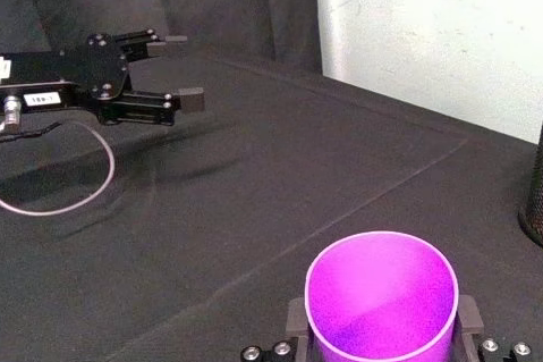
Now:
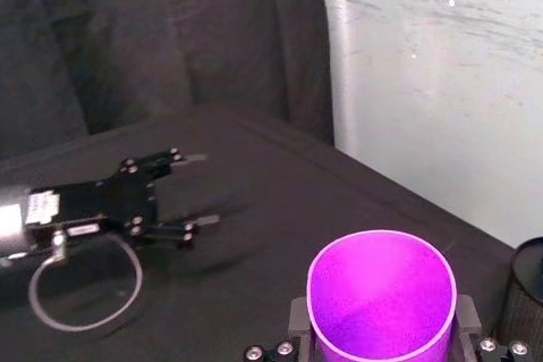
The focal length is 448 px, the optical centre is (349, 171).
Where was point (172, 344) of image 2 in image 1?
[151, 237]
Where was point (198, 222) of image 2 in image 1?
[179, 93]
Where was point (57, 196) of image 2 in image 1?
[9, 62]
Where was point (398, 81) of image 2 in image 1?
[390, 26]
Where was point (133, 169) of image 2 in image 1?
[102, 43]
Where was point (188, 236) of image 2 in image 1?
[168, 104]
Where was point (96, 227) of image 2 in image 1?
[58, 98]
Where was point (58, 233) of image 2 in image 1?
[11, 98]
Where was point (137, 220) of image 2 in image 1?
[107, 87]
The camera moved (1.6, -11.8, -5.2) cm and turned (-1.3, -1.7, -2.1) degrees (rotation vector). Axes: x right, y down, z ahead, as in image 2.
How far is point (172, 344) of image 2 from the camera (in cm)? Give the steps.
Match in image 1: (151, 237)
Lens distortion: small
Corrected for the turn = (151, 237) rotated by (1.3, 1.7, 2.1) degrees = (165, 219)
Shift in y = 219 - 344 = -125 px
Pixels from centre = 219 - 171 = 48 px
Depth = (focal length · move down - pixels from centre · move ahead) / shift = (448 · (-11.8) - 48 · (-5.2)) / (-125) = (-5286.4 - (-249.6)) / (-125) = -5036.8 / (-125) = 40.3 cm
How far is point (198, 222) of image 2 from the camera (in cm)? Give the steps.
Match in image 1: (179, 93)
Lens distortion: small
Corrected for the turn = (179, 93) rotated by (1.3, 1.7, 2.1) degrees = (196, 77)
Shift in y = 77 - 222 = -145 px
Pixels from centre = 77 - 171 = -94 px
Depth = (focal length · move down - pixels from centre · move ahead) / shift = (448 · (-11.8) - (-94) · (-5.2)) / (-145) = (-5286.4 - 488.8) / (-145) = -5775.2 / (-145) = 39.8 cm
